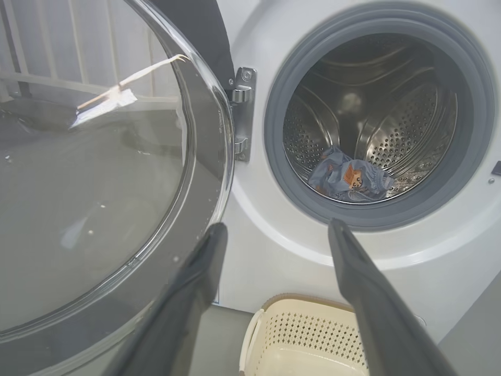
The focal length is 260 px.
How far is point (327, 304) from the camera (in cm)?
50.9
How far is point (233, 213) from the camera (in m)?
0.452
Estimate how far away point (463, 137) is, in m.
0.370
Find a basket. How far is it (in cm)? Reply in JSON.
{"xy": [302, 341], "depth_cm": 54.5}
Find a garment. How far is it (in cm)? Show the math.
Position in the image: (353, 181)
Endpoints: (317, 165), (384, 197)
Size in the image = √((384 − 317)² + (197 − 165)²) = 74 px
Real size ≈ 15.0 cm
Distance from the camera = focal length × real size ÷ size in the image = 260 × 15.0 ÷ 74 = 52.7 cm
